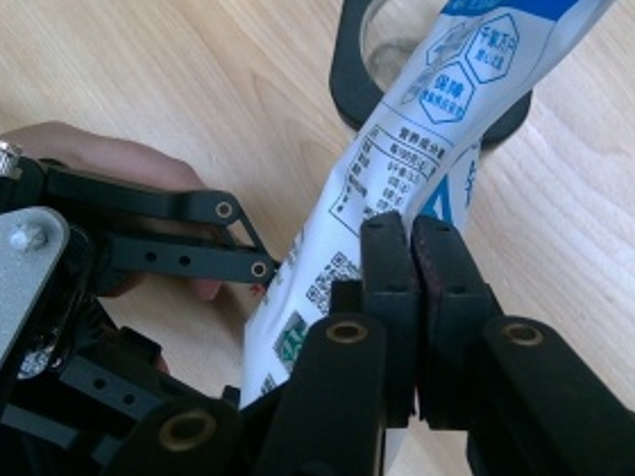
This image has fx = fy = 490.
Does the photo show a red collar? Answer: No.
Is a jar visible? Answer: No.
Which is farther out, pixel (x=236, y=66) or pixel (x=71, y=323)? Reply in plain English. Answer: Probably pixel (x=236, y=66).
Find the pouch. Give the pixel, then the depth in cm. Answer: (x=418, y=137), 11.1 centimeters
